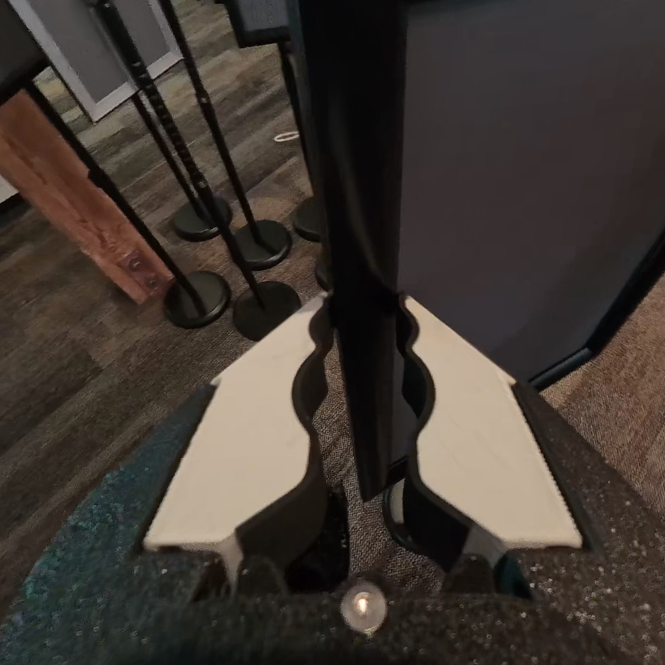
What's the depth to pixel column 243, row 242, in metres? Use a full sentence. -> The estimated depth of pixel column 243, row 242 from the camera is 1.671 m.
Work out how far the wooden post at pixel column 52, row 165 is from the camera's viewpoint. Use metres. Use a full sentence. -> The distance between the camera and the wooden post at pixel column 52, row 165 comes out to 1.187 m.
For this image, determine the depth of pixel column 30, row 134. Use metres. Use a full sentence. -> Pixel column 30, row 134 appears at a camera distance of 1.117 m.
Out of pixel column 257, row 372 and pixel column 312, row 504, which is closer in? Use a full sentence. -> Between pixel column 312, row 504 and pixel column 257, row 372, the nearer to the camera turns out to be pixel column 312, row 504.
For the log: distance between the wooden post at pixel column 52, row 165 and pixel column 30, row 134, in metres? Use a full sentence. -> The wooden post at pixel column 52, row 165 and pixel column 30, row 134 are 0.085 m apart.
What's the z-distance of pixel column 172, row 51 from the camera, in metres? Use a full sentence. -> From the viewpoint of this photo, pixel column 172, row 51 is 0.864 m away.
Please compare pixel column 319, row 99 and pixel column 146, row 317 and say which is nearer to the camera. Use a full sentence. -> Of pixel column 319, row 99 and pixel column 146, row 317, nearest the camera position is pixel column 319, row 99.
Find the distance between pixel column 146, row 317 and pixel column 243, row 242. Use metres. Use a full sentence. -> Between pixel column 146, row 317 and pixel column 243, row 242, the distance is 0.459 m.
